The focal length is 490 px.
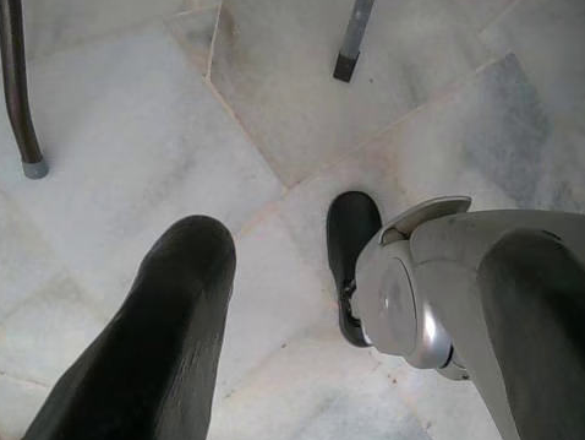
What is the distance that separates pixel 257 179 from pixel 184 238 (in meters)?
0.502

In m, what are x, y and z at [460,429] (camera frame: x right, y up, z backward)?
(0.212, -0.263, -0.594)

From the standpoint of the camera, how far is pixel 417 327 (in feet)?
0.801

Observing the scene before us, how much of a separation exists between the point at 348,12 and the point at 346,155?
0.536ft

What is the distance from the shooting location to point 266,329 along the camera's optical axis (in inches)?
23.61

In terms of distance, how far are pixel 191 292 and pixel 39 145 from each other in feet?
1.944

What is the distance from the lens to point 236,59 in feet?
1.916

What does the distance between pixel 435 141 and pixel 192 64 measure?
299 millimetres

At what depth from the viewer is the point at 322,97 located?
58.5cm

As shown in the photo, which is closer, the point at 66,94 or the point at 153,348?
the point at 153,348

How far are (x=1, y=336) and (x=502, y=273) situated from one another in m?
0.659

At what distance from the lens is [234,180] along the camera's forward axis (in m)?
0.592

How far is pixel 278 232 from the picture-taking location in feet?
1.950

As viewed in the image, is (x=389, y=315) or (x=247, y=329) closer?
(x=389, y=315)

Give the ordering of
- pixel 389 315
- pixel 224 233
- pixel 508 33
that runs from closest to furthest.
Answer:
pixel 224 233, pixel 389 315, pixel 508 33

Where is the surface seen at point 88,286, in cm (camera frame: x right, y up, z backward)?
(-24.3, -8.0, -60.1)

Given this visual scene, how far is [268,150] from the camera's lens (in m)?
0.589

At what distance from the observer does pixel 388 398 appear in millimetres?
596

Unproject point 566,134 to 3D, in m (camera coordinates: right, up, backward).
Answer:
(0.333, 0.104, -0.581)

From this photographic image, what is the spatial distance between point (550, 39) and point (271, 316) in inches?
18.59

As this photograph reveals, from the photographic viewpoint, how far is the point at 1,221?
597mm

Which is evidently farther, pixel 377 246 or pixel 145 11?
pixel 145 11

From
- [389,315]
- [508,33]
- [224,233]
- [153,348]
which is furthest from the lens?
[508,33]
